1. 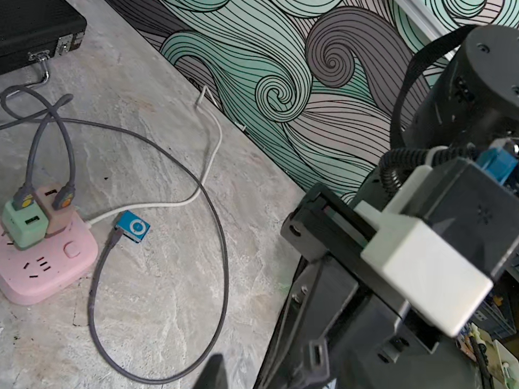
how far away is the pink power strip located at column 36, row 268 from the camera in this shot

Roughly 39.1 cm

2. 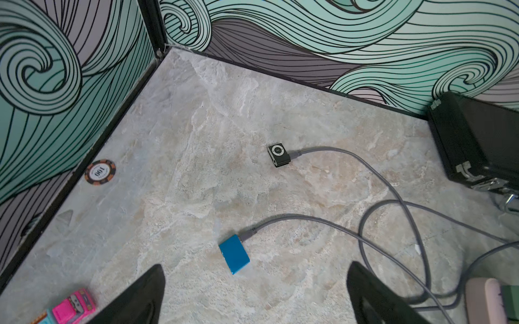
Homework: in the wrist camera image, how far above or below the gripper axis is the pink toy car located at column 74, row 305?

Down by 13.4 cm

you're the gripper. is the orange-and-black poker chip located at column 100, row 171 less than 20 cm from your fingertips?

No

